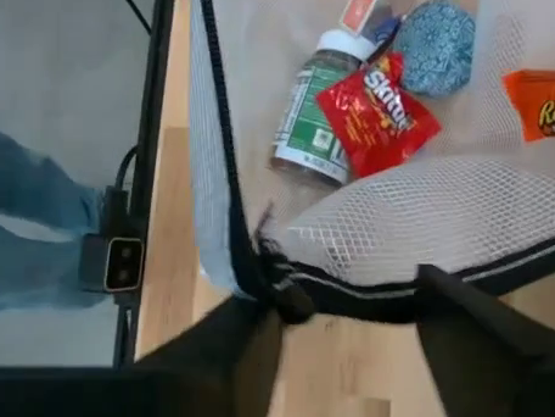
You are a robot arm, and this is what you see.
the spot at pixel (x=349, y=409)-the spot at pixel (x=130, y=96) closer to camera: The spot at pixel (x=349, y=409)
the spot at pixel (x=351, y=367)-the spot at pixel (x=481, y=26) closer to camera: The spot at pixel (x=481, y=26)
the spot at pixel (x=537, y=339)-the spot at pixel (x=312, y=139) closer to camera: The spot at pixel (x=537, y=339)
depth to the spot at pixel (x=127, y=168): 37 centimeters
